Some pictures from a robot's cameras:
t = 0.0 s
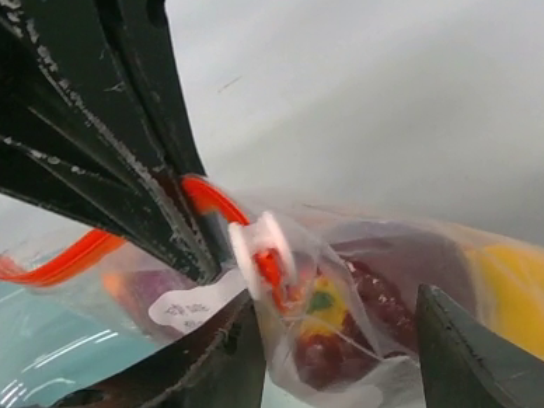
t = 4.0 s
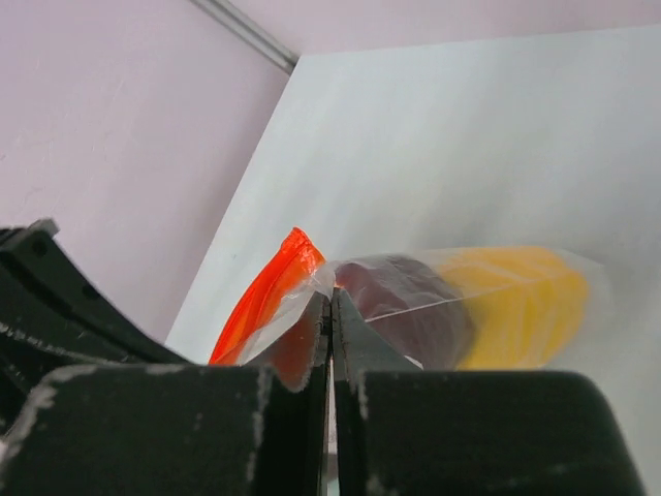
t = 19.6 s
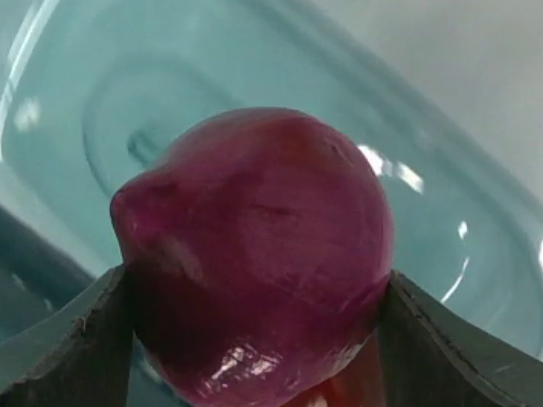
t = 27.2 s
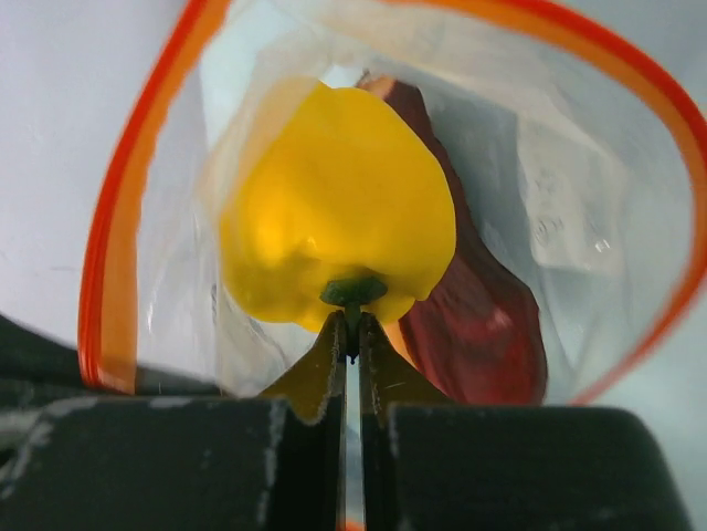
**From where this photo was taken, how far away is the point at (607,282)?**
Roughly 23.0 cm.

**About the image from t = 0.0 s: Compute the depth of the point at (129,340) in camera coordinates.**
Roughly 43.0 cm.

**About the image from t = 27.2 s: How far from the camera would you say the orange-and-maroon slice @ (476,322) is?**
Roughly 20.3 cm.

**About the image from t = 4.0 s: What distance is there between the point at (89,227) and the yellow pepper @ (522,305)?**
Roughly 69.3 cm.

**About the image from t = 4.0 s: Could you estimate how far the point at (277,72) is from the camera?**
Roughly 76.5 cm.

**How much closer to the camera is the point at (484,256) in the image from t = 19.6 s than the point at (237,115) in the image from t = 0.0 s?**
18.9 cm.

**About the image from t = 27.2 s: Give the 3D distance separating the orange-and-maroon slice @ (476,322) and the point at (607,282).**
Roughly 8.4 cm.

